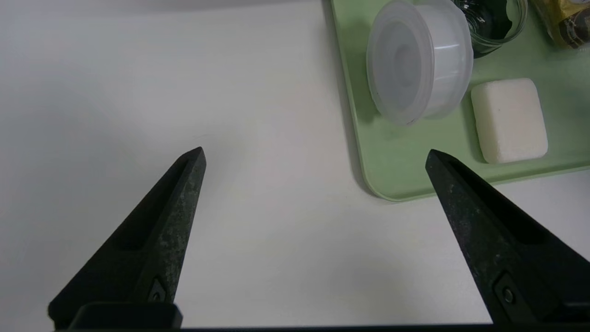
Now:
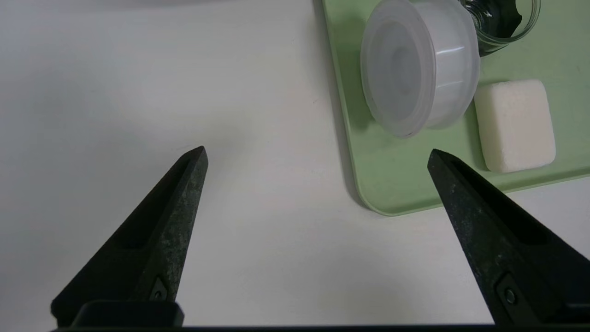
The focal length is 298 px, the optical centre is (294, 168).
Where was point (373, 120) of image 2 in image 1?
[378, 113]
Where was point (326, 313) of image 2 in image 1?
[335, 293]
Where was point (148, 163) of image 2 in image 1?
[173, 150]
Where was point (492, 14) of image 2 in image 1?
[485, 20]
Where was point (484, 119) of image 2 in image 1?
[481, 114]
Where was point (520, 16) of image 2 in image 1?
[510, 22]
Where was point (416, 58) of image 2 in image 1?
[417, 53]
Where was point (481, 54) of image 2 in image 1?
[476, 53]
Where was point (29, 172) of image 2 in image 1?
[67, 157]
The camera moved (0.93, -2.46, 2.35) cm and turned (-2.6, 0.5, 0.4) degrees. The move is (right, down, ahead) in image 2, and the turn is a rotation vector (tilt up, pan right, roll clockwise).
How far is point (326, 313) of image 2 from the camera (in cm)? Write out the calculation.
Same point in image 1: (335, 293)
Lens distortion: small
Without the rotation = (335, 293) rotated by (2.6, -0.5, -0.4) degrees = (332, 277)
Parallax in y = 277 - 313 = -36 px
Pixels from centre = 277 - 168 = 109 px
Depth = (focal length * move down - pixels from centre * move ahead) / parallax = (298 * (-2.46) - 109 * 2.35) / (-36) = (-733.08 - 256.15) / (-36) = -989.23 / (-36) = 27.5 cm
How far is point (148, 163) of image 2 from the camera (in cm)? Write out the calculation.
Same point in image 1: (173, 150)
Lens distortion: small
Without the rotation = (173, 150) rotated by (2.6, -0.5, -0.4) degrees = (169, 137)
Parallax in y = 137 - 163 = -26 px
Pixels from centre = 137 - 168 = -31 px
Depth = (focal length * move down - pixels from centre * move ahead) / parallax = (298 * (-2.46) - (-31) * 2.35) / (-26) = (-733.08 - (-72.85)) / (-26) = -660.23 / (-26) = 25.4 cm
